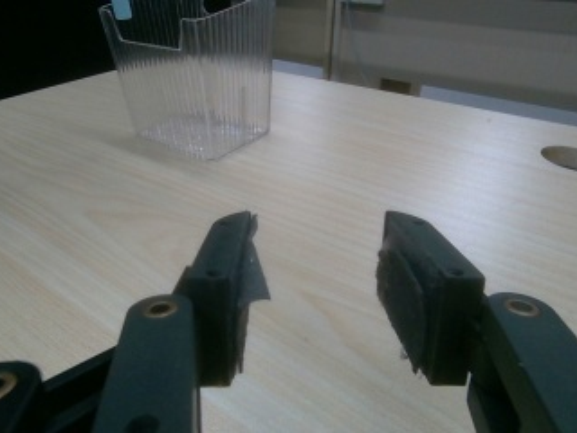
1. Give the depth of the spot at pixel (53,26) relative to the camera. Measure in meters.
Close to 0.600 meters.
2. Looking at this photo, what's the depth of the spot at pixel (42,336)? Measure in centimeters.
Close to 17.3 centimeters.
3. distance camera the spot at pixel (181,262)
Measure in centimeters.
Maybe 21.4 centimeters.
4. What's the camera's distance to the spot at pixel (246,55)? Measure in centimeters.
Somewhere near 29.3 centimeters.
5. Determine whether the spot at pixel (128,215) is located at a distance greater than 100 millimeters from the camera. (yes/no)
yes
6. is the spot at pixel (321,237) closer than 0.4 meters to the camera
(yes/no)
yes
